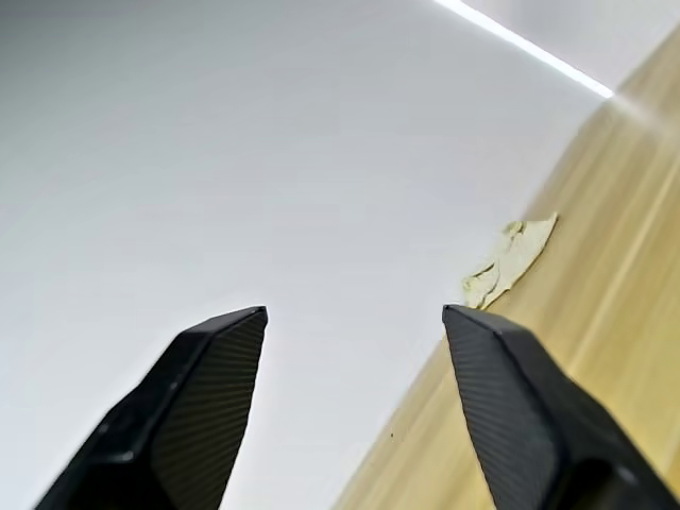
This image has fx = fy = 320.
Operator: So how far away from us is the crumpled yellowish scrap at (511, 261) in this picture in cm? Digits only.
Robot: 62.7
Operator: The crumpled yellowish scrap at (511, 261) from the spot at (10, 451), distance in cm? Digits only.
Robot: 97.2
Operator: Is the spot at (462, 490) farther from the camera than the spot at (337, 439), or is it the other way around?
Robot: spot at (337, 439)
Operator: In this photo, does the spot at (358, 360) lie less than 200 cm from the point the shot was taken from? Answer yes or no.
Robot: Yes
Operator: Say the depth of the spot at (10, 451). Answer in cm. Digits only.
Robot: 54.4
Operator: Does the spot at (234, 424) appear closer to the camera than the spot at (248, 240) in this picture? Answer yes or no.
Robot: Yes
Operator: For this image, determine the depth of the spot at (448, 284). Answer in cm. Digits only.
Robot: 70.0
